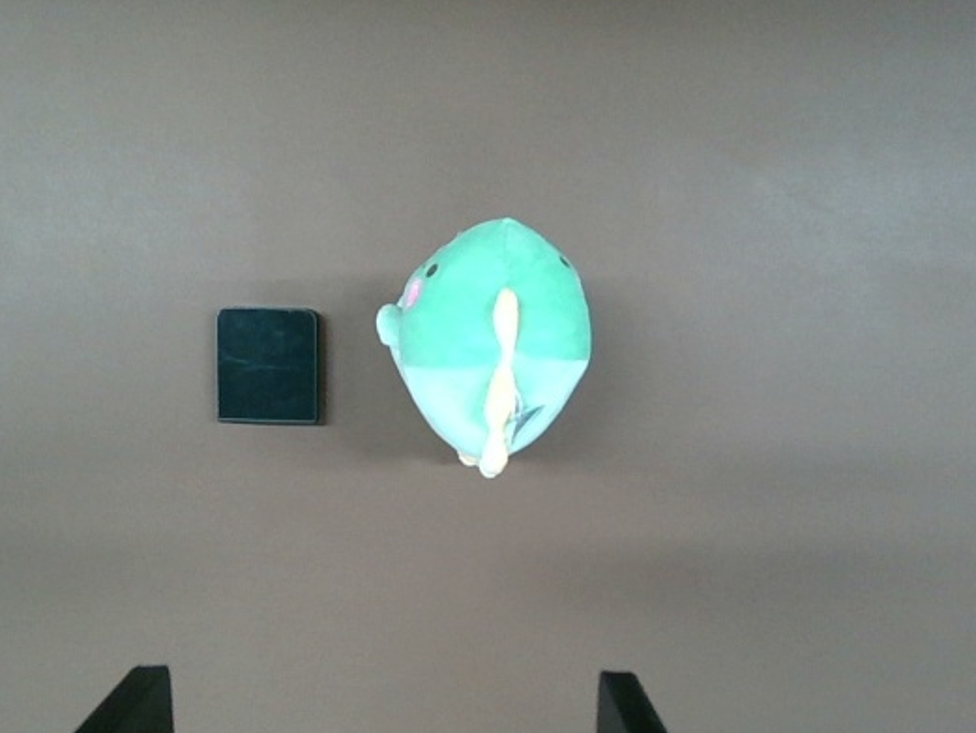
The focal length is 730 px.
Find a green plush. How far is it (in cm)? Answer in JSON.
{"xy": [486, 332], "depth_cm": 35.5}
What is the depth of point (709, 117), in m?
0.511
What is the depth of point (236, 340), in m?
0.521
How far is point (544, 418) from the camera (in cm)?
37.5
